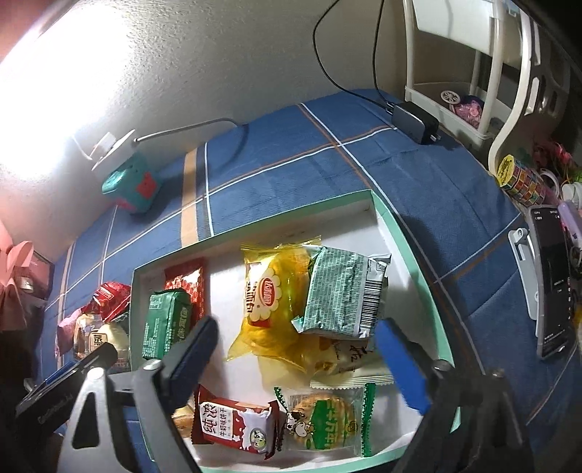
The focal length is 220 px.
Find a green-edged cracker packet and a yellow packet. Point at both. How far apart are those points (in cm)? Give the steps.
Green-edged cracker packet: at (170, 306), depth ≈ 18.3 cm
Yellow packet: at (277, 273), depth ≈ 16.4 cm
Offset across the image ≈ 10.9 cm
Depth offset = 18.3 − 16.4 = 1.9 cm
Straight-line distance = √(offset across the image² + depth offset²) = √(10.9² + 1.9²) = 11.1 cm
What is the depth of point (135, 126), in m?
0.278
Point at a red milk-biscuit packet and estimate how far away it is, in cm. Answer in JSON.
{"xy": [249, 427], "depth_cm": 13.5}
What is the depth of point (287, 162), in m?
0.290
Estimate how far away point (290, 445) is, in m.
0.133
